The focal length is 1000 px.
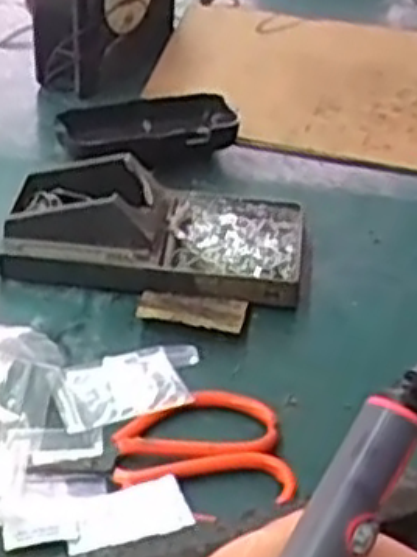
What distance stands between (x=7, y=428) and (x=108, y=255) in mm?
124

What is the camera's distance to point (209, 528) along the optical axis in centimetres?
39.5

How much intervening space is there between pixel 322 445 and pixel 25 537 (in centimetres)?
15.2

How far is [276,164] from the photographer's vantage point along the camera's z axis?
2.118ft

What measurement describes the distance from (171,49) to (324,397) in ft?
1.10

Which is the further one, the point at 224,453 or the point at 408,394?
the point at 224,453

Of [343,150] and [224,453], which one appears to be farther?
[343,150]

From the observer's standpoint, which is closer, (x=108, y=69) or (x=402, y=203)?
(x=402, y=203)

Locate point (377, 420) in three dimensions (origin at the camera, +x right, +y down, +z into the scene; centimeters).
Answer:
(4.8, 4.1, 29.2)

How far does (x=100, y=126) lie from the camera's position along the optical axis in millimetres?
630

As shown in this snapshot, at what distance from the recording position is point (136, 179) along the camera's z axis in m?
0.56

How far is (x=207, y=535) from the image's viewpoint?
1.280 ft

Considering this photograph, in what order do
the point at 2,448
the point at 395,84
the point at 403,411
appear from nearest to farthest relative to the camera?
the point at 403,411
the point at 2,448
the point at 395,84

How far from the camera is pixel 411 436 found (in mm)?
291

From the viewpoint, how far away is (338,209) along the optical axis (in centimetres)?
60.6

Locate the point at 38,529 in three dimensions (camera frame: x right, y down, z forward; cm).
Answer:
(-7.0, 10.3, 40.2)

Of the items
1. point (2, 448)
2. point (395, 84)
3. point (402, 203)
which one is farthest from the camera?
point (395, 84)

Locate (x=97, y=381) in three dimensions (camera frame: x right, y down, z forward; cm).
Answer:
(-5.3, 4.9, 47.4)

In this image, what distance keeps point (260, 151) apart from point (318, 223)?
0.289 ft

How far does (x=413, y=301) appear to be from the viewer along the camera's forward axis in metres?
0.55

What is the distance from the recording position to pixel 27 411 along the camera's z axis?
1.501 ft

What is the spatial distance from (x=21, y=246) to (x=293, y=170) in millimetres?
193

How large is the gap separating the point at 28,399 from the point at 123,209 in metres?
0.12
